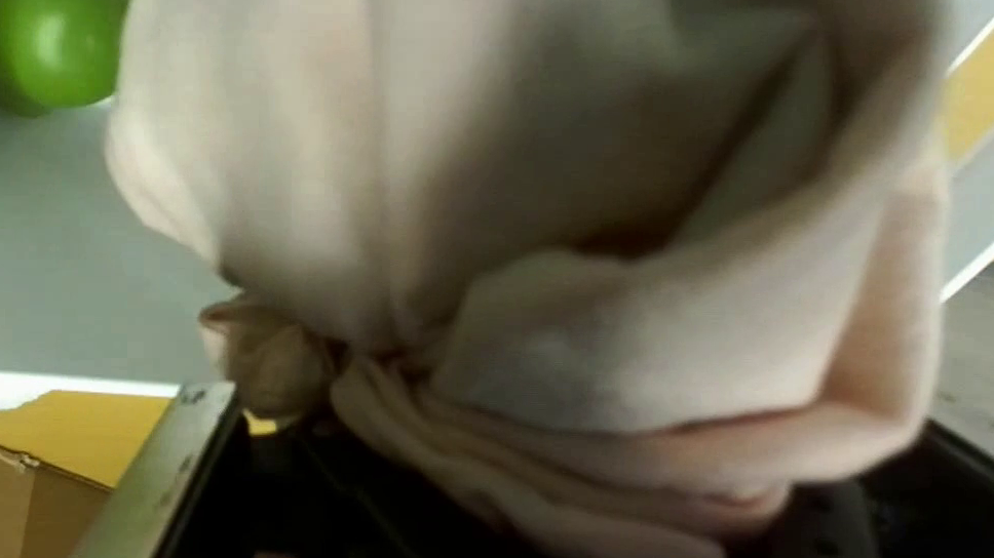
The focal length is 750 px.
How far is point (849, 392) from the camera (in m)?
0.086
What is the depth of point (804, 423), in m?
0.084
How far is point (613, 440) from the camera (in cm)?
8.7
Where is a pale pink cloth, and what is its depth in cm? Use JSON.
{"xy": [542, 160], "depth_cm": 9.2}
